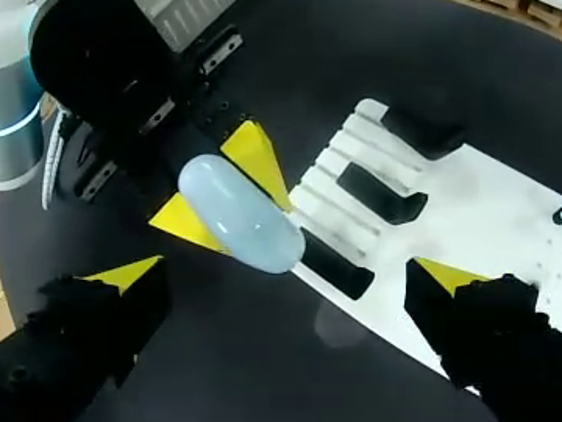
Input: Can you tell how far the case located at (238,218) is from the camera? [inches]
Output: Estimated at 4 inches.
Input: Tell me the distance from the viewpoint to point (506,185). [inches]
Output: About 8 inches from the camera.
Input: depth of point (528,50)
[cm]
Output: Its depth is about 24 centimetres.
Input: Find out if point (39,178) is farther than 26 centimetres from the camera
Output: yes
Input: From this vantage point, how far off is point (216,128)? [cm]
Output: I'd say 15 centimetres.
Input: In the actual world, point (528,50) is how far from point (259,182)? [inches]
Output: ~12 inches
